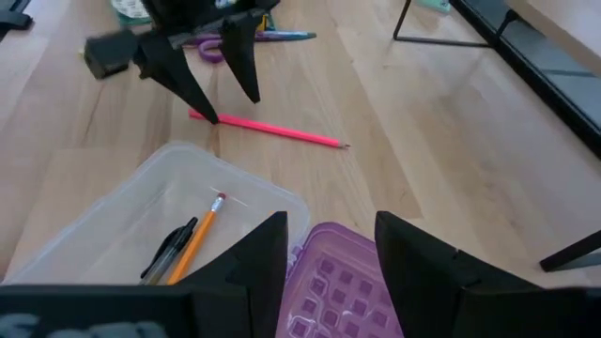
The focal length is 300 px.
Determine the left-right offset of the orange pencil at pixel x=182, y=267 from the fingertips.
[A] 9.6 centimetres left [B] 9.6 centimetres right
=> [A] 9.6 centimetres left
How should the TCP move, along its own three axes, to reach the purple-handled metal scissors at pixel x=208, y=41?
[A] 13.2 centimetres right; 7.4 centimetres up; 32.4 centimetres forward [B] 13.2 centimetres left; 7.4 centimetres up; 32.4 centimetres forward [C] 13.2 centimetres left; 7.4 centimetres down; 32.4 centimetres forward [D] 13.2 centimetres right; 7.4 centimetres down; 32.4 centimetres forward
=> [B] 13.2 centimetres left; 7.4 centimetres up; 32.4 centimetres forward
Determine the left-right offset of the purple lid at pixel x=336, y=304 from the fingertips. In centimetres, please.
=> 1.4 centimetres right
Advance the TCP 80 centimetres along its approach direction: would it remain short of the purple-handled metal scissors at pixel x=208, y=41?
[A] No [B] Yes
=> [A] No
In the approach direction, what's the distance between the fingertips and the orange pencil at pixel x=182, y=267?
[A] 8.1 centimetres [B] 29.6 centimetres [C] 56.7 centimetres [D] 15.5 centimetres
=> [A] 8.1 centimetres
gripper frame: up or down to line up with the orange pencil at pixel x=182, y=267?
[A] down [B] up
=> [A] down
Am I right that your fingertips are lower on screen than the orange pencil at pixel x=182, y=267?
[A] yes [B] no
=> [B] no
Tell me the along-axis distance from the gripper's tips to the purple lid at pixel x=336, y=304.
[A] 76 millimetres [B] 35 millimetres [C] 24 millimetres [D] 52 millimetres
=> [A] 76 millimetres
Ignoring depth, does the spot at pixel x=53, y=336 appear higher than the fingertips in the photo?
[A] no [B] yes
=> [A] no
